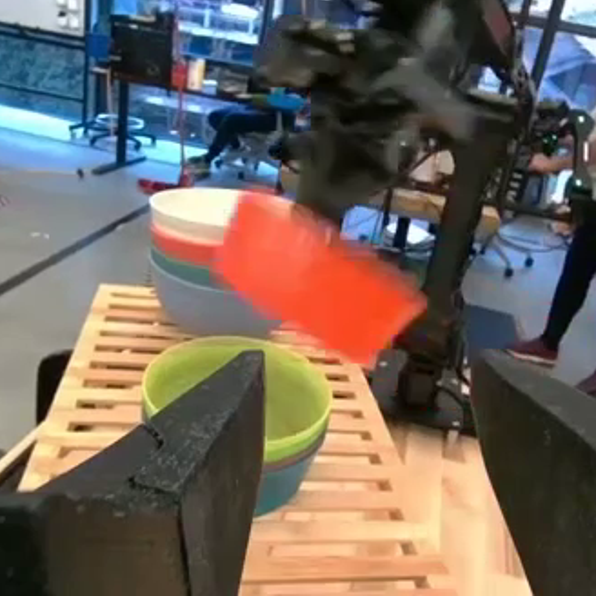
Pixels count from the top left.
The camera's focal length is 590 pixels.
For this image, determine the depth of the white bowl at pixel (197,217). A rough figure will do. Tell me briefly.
Roughly 51 centimetres.
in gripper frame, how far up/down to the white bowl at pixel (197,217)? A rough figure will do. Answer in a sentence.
Go 7 centimetres down.
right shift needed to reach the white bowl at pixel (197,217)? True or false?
False.
